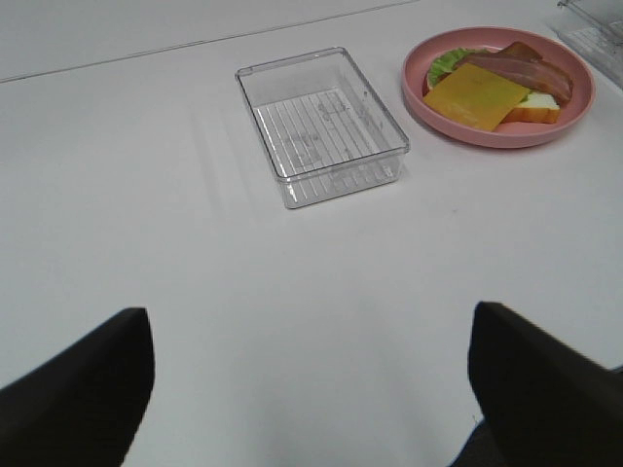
between point (402, 281) and point (451, 25) which is further from camera -> point (451, 25)
What distance separates point (30, 20) from the camera? Give it in metres. Number only. -> 0.742
whats closer to the camera point (530, 197) or point (70, 131) -> point (530, 197)
